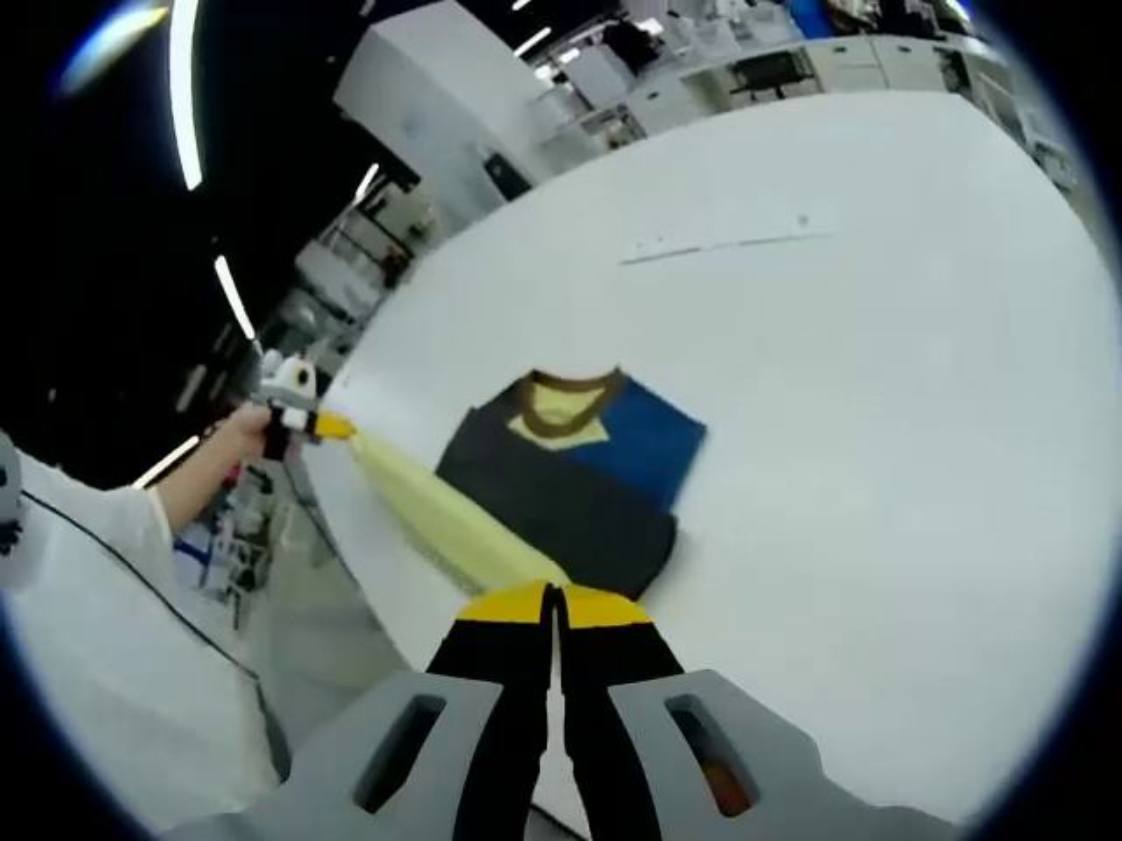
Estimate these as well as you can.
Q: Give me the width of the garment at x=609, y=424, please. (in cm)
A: 9.6 cm
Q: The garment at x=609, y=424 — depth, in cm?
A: 33.0 cm
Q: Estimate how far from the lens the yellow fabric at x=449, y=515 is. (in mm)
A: 310 mm
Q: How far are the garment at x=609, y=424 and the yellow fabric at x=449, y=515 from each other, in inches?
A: 6.4 in
